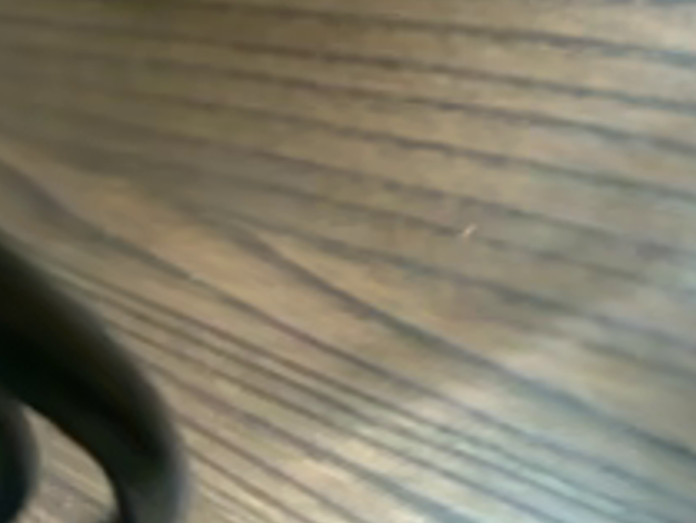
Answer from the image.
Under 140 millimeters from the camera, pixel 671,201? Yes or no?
No.
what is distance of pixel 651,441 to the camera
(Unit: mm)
186 millimeters.
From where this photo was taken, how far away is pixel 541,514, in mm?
197 millimeters.
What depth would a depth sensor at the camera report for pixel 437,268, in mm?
201 millimeters.
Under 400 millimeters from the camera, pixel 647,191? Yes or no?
Yes.
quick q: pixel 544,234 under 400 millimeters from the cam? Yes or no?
Yes.
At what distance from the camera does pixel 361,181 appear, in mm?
207 millimeters.
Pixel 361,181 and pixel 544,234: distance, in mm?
37 millimeters.
